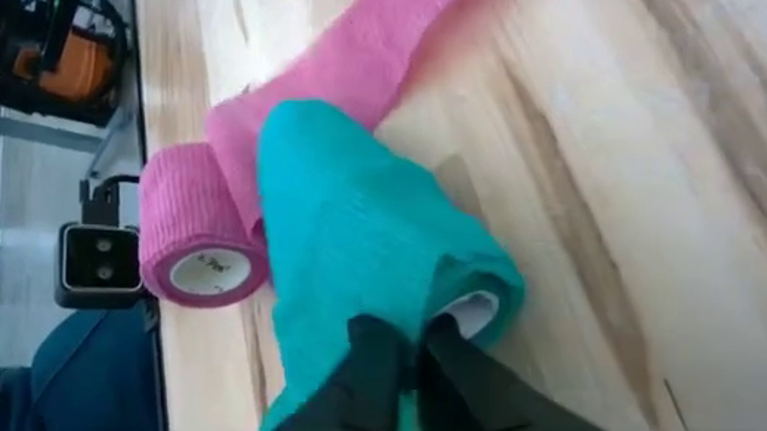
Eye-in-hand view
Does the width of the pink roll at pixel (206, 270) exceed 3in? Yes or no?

No.

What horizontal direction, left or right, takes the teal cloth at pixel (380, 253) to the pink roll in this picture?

Left.

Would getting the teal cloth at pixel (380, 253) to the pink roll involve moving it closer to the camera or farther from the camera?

Farther.

